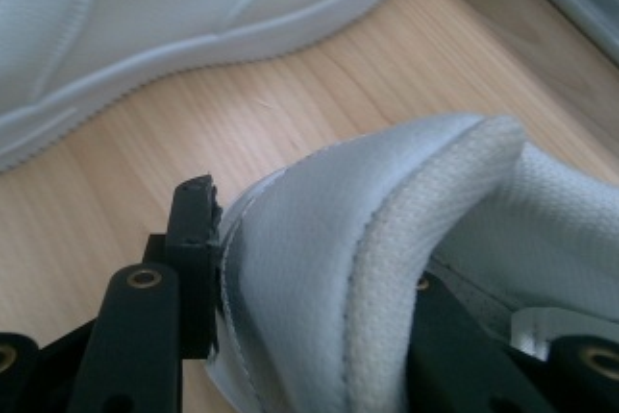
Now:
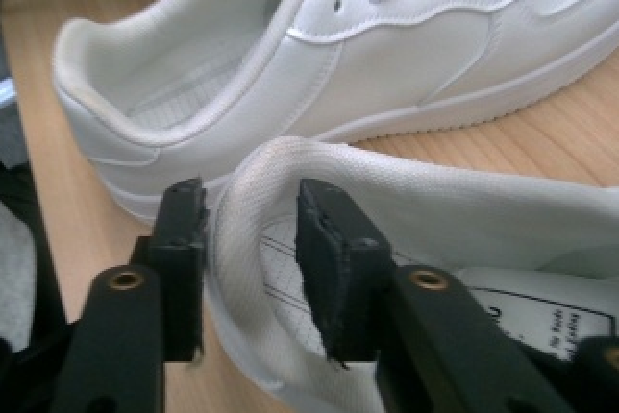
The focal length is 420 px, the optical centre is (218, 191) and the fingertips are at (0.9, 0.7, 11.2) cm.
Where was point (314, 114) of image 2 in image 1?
[92, 40]
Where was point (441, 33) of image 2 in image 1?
out of view
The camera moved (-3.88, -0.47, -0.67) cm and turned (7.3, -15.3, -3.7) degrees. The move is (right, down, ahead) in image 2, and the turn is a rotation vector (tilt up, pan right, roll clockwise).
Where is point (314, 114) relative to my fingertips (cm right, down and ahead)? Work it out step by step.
Same point in image 1: (92, 40)
Lens distortion: small
With the camera's turn undone = (92, 40) rotated by (-7.3, 15.3, 3.7) degrees = (218, 99)
Disparity in x = 218 - 314 = -96 px
Pixels from centre = 218 - 218 = 0 px
Depth = (focal length * move right - pixels from centre * move ahead) / disparity = (420 * (-3.88) - 0 * (-0.67)) / (-96) = (-1629.6 - 0) / (-96) = -1629.6 / (-96) = 17.0 cm
Right of the camera = (x - centre x) * depth / focal length = (314 - 218) * 17.0 / 420 = 3.9 cm
Down from the camera = (y - centre y) * depth / focal length = (114 - 191) * 17.0 / 420 = -3.1 cm
Offset = (right, down, depth) - fingertips = (3.9, -3.1, 17.0) - (0.9, 0.7, 11.2) = (3.0, -3.8, 5.8) cm
Between the fingers? no
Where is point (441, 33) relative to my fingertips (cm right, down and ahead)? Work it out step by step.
Same point in image 1: out of view, so can't triangulate
Depth ≈ 15.7 cm
Right of the camera = (x - centre x) * depth / focal length = (441 - 218) * 15.7 / 420 = 8.3 cm
Down from the camera = (y - centre y) * depth / focal length = (33 - 191) * 15.7 / 420 = -5.9 cm
Offset = (right, down, depth) - fingertips = (8.3, -5.9, 15.7) - (0.9, 0.7, 11.2) = (7.4, -6.6, 4.5) cm
Between the fingers? no
